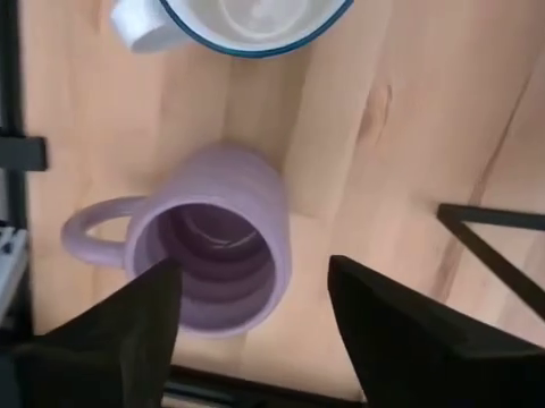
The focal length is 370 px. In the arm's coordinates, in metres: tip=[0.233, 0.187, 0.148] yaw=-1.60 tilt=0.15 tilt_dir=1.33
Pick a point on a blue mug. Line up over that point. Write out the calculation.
Blue mug: pixel (251, 28)
Where the gripper would land: (268, 191)
Error right in the picture: about -0.008 m
Error up in the picture: about 0.072 m
Picture right, in the arm's axes = (cos(yaw), sin(yaw)) = (cos(-1.60), sin(-1.60)) = (-0.029, -1.000)
Picture up, in the arm's axes = (-sin(yaw), cos(yaw)) = (1.000, -0.029)
Move = error right * picture right + error up * picture up = -0.008 * (-0.029, -1.000) + 0.072 * (1.000, -0.029) = (0.072, 0.006) m
New position = tip + move = (0.233, 0.187) + (0.072, 0.006) = (0.305, 0.193) m
Length of the move = sqrt(0.072^2 + 0.006^2) = 0.072 m
Already lined up (within 0.02 m)? 0.072 >= 0.02, so no
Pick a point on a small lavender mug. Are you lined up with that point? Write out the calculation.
Small lavender mug: pixel (210, 221)
Where the gripper would land: (268, 191)
Error right in the picture: about -0.042 m
Error up in the picture: about -0.044 m
Picture right, in the arm's axes = (cos(yaw), sin(yaw)) = (cos(-1.60), sin(-1.60)) = (-0.029, -1.000)
Picture up, in the arm's axes = (-sin(yaw), cos(yaw)) = (1.000, -0.029)
Move = error right * picture right + error up * picture up = -0.042 * (-0.029, -1.000) + (-0.044) * (1.000, -0.029) = (-0.043, 0.043) m
New position = tip + move = (0.233, 0.187) + (-0.043, 0.043) = (0.190, 0.230) m
Length of the move = sqrt((-0.043)^2 + 0.043^2) = 0.061 m
Lined up (within 0.02 m)? 0.061 >= 0.02, so no
